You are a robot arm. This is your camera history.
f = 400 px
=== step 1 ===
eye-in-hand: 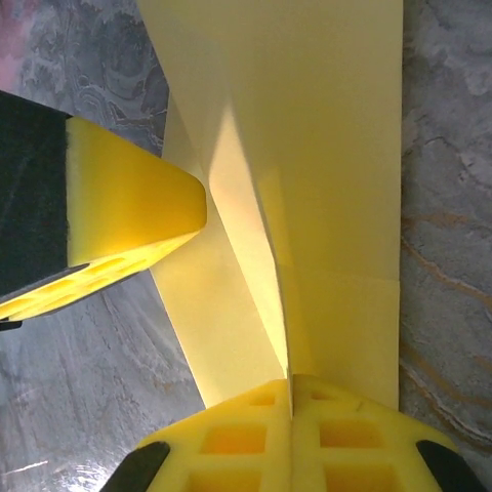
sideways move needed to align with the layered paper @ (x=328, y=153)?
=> right by 8 millimetres
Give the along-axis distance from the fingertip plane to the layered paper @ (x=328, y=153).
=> 24 millimetres
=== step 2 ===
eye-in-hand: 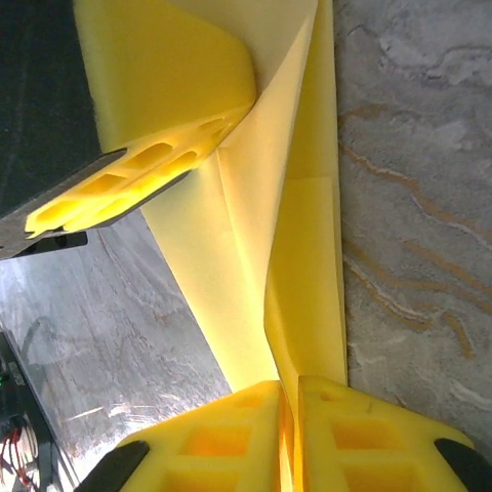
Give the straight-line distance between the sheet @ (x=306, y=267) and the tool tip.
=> 31 millimetres
